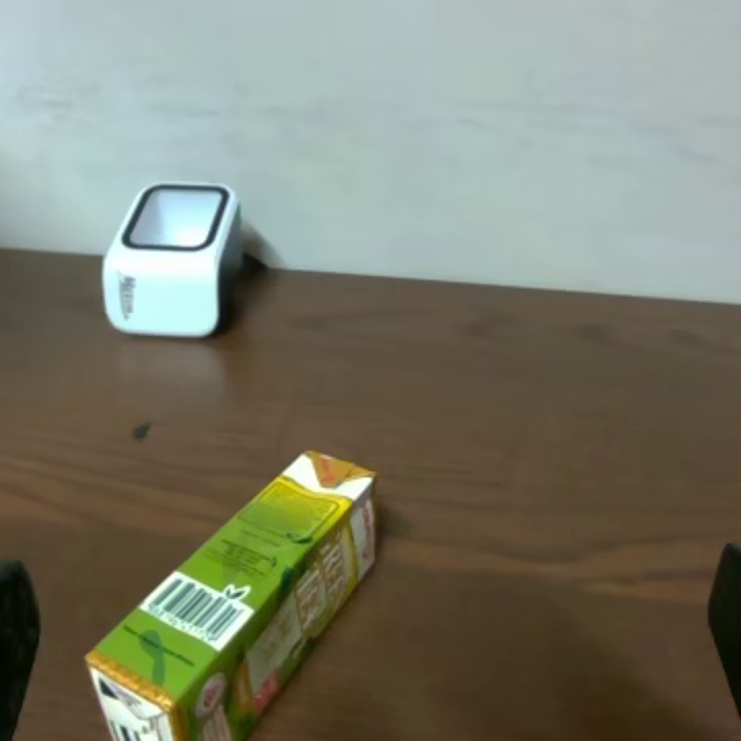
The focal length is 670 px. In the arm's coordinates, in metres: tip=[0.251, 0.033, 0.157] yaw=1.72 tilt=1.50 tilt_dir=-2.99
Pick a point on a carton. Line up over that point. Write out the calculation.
Carton: at (241, 608)
Going straight down, the gripper lands: below the picture
Gap right in the picture ≈ -0.042 m
Gap up in the picture ≈ 0.094 m
Picture right, in the arm's axes = (cos(yaw), sin(yaw)) = (cos(1.72), sin(1.72)) = (-0.149, 0.989)
Picture up, in the arm's axes = (-sin(yaw), cos(yaw)) = (-0.989, -0.149)
Move = gap right × picture right + gap up × picture up = -0.042 × (-0.149, 0.989) + 0.094 × (-0.989, -0.149) = (-0.087, -0.056) m
Target = tip + move = (0.251, 0.033) + (-0.087, -0.056) = (0.164, -0.023) m
Distance to move = √((-0.087)² + (-0.056)²) = 0.103 m
Lined up to begin with (within 0.02 m)? 0.103 ≥ 0.02, so no
